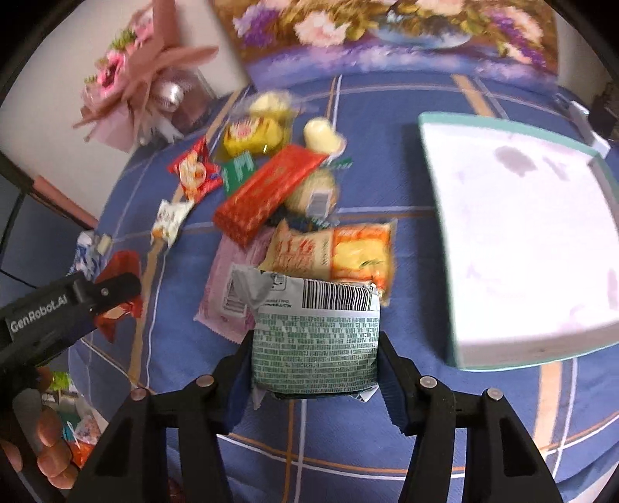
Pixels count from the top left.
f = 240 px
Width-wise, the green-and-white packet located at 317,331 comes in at 2 inches.
